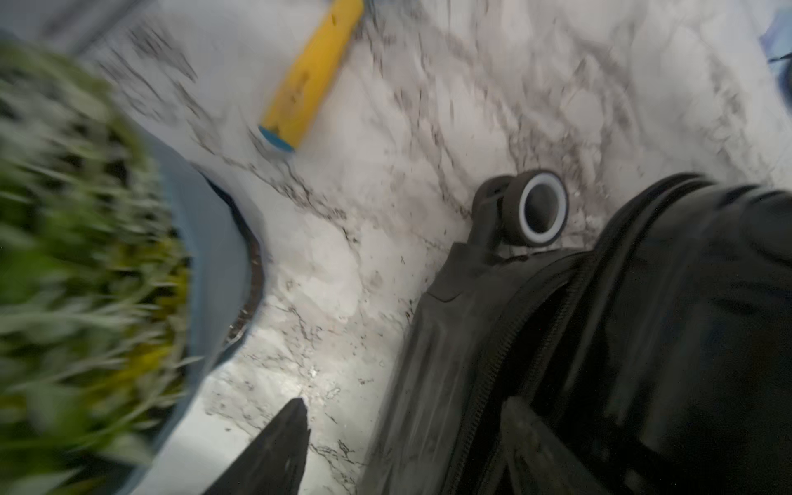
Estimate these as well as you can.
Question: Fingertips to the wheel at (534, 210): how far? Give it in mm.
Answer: 174

